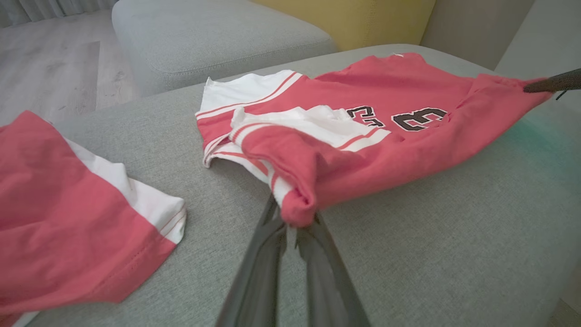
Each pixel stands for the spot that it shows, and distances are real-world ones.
distance from point (420,225) to point (171,141) is roughly 26 cm
When point (302,18) and point (420,225) are compared by camera distance, the farther is point (302,18).
Point (483,311) is at a depth of 16 cm.
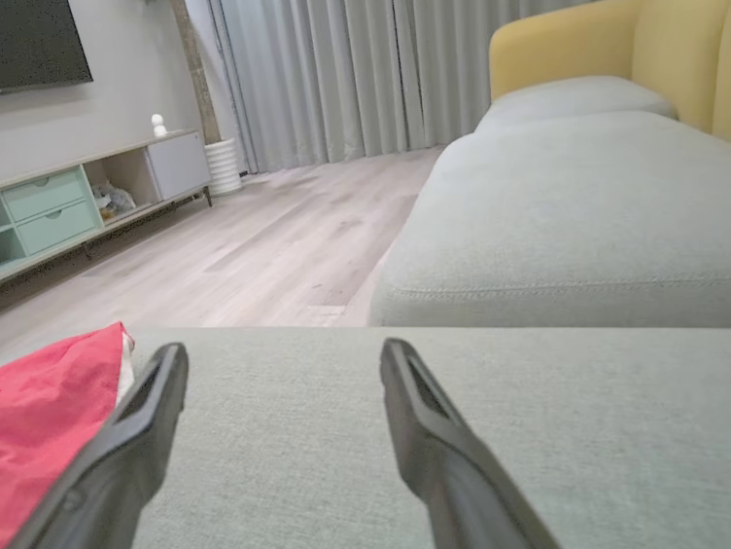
distance from point (714,520) to point (156,35) is roughly 370 cm
When point (39,142) and point (10,269) are compared by camera distance, the farther is point (39,142).
Point (714,520) is at a depth of 21 cm.
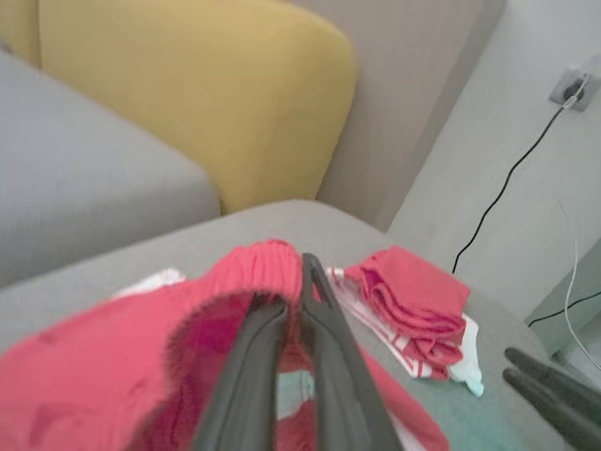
distance from the garment at (79,370) to point (169,204) is roughly 39 cm
When point (399,282) and point (22,139) are compared by camera distance, the farther is point (22,139).
The garment at (79,370) is at a depth of 20 cm.
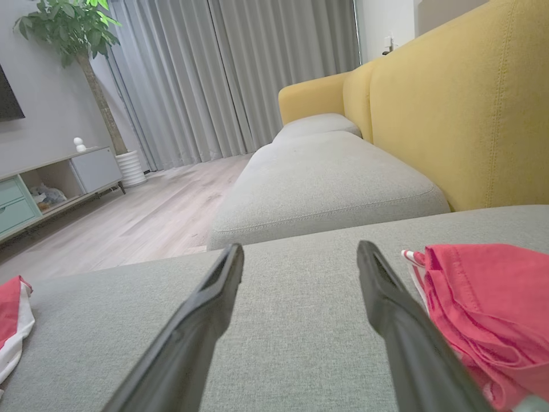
distance from point (370,108) to the folded garment at (531,309) is roughly 149 cm
When the folded garment at (531,309) and point (153,65) are compared by camera distance, the farther is point (153,65).
Point (156,107) is at a depth of 372 cm.
